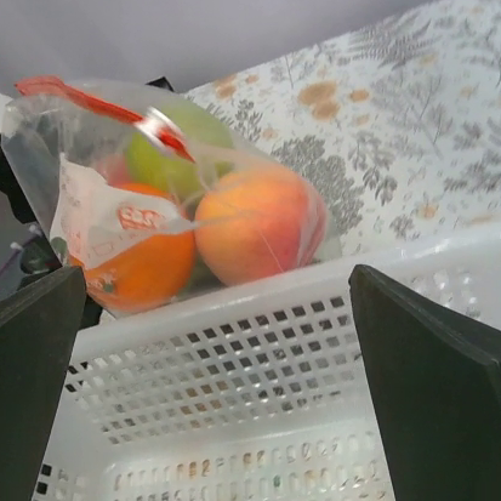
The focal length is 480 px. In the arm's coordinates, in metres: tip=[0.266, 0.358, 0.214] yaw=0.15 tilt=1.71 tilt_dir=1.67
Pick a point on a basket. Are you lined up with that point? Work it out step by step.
Basket: at (228, 394)
Spot straight below the gripper: (345, 486)
Offset right in the picture: about -0.056 m
Offset up in the picture: about 0.047 m
Picture right, in the arm's axes = (cos(yaw), sin(yaw)) = (cos(0.15), sin(0.15)) = (0.989, 0.149)
Picture up, in the arm's axes = (-sin(yaw), cos(yaw)) = (-0.149, 0.989)
Move = offset right * picture right + offset up * picture up = -0.056 * (0.989, 0.149) + 0.047 * (-0.149, 0.989) = (-0.062, 0.038) m
Goal = tip + move = (0.266, 0.358) + (-0.062, 0.038) = (0.204, 0.396) m
Length of the move = sqrt((-0.062)^2 + 0.038^2) = 0.073 m
Lined up (within 0.02 m)? 0.073 >= 0.02, so no
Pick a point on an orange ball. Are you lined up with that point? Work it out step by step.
Orange ball: at (148, 273)
Spot straight below the gripper: (345, 486)
Offset right in the picture: about -0.066 m
Offset up in the picture: about 0.074 m
Picture right, in the arm's axes = (cos(yaw), sin(yaw)) = (cos(0.15), sin(0.15)) = (0.989, 0.149)
Picture up, in the arm's axes = (-sin(yaw), cos(yaw)) = (-0.149, 0.989)
Move = offset right * picture right + offset up * picture up = -0.066 * (0.989, 0.149) + 0.074 * (-0.149, 0.989) = (-0.076, 0.063) m
Goal = tip + move = (0.266, 0.358) + (-0.076, 0.063) = (0.190, 0.421) m
Length of the move = sqrt((-0.076)^2 + 0.063^2) = 0.099 m
Lined up (within 0.02 m)? 0.099 >= 0.02, so no
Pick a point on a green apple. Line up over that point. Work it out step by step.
Green apple: at (172, 174)
Spot straight below the gripper: (345, 486)
Offset right in the picture: about -0.048 m
Offset up in the picture: about 0.132 m
Picture right, in the arm's axes = (cos(yaw), sin(yaw)) = (cos(0.15), sin(0.15)) = (0.989, 0.149)
Picture up, in the arm's axes = (-sin(yaw), cos(yaw)) = (-0.149, 0.989)
Move = offset right * picture right + offset up * picture up = -0.048 * (0.989, 0.149) + 0.132 * (-0.149, 0.989) = (-0.067, 0.123) m
Goal = tip + move = (0.266, 0.358) + (-0.067, 0.123) = (0.199, 0.481) m
Length of the move = sqrt((-0.067)^2 + 0.123^2) = 0.140 m
Lined up already (within 0.02 m)? 0.140 >= 0.02, so no
